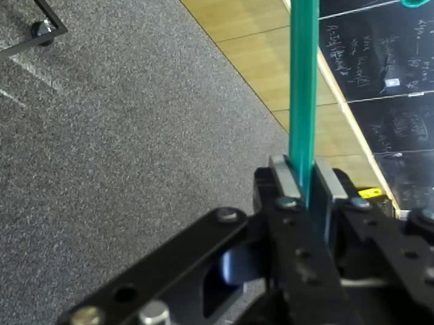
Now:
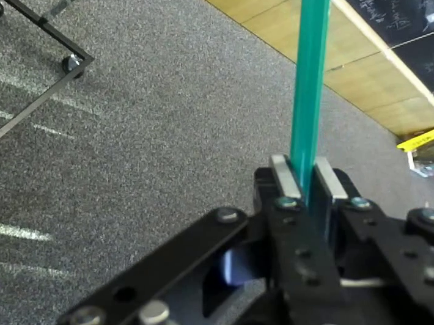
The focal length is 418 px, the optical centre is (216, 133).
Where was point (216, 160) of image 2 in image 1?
[164, 168]
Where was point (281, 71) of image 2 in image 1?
[243, 99]
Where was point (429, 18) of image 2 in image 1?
[387, 82]
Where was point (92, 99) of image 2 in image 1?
[54, 72]
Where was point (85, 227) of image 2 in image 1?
[13, 202]
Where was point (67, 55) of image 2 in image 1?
[39, 20]
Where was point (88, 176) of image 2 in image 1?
[30, 150]
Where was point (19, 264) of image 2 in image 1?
out of view
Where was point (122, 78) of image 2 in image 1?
[90, 60]
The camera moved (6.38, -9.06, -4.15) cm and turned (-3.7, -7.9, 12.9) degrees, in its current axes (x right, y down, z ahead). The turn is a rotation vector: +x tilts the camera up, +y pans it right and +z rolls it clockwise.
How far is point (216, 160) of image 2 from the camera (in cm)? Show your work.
Match in image 1: (164, 168)
Lens distortion: small
With the camera's turn undone = (164, 168) rotated by (3.7, 7.9, -12.9) degrees = (228, 145)
Disparity in y = 145 − 160 = -15 px
Pixels from centre = 145 − 133 = 12 px
Depth = (focal length × move down − pixels from centre × move ahead) ÷ disparity = (418 × (-9.06) − 12 × (-4.15)) ÷ (-15) = (-3787.08 − (-49.8)) ÷ (-15) = -3737.28 ÷ (-15) = 249.2 cm
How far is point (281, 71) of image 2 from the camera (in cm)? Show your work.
Match in image 1: (243, 99)
Lens distortion: small
With the camera's turn undone = (243, 99) rotated by (3.7, 7.9, -12.9) degrees = (290, 59)
Disparity in y = 59 − 71 = -12 px
Pixels from centre = 59 − 133 = -74 px
Depth = (focal length × move down − pixels from centre × move ahead) ÷ disparity = (418 × (-9.06) − (-74) × (-4.15)) ÷ (-12) = (-3787.08 − 307.1) ÷ (-12) = -4094.18 ÷ (-12) = 341.2 cm
